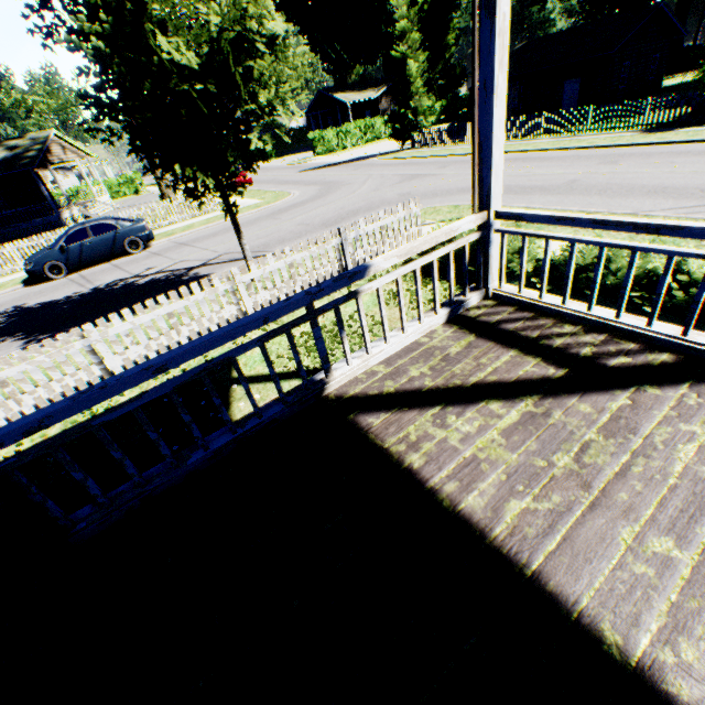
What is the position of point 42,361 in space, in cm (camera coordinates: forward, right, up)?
(545, -479, -14)

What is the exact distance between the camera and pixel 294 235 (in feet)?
42.8

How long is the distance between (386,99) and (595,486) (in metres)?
57.7

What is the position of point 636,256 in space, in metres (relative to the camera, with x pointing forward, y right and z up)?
(3.12, 2.51, 0.85)

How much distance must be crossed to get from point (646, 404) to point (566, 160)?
53.1ft

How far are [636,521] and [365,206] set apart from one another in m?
14.5

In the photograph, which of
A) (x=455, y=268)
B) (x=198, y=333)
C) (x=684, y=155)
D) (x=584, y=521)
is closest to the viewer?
(x=584, y=521)

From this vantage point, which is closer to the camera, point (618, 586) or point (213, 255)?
point (618, 586)

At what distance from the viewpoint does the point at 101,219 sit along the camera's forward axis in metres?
14.7

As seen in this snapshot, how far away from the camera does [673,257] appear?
2.91 m

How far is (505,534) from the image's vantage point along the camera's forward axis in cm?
216

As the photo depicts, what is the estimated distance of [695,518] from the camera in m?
2.04

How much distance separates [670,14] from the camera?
1067 inches

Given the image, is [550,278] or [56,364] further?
[56,364]

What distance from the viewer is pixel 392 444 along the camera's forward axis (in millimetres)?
2893

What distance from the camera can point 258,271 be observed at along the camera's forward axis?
692 cm

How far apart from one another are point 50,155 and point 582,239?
39.5 meters

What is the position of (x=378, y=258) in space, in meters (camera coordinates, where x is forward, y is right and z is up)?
(3.42, 0.25, 0.91)

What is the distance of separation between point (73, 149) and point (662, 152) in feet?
140

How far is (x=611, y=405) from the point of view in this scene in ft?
9.18

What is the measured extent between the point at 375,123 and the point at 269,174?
16414 millimetres

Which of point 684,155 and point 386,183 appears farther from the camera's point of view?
point 386,183

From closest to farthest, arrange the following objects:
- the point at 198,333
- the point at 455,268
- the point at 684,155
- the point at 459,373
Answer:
1. the point at 459,373
2. the point at 198,333
3. the point at 455,268
4. the point at 684,155
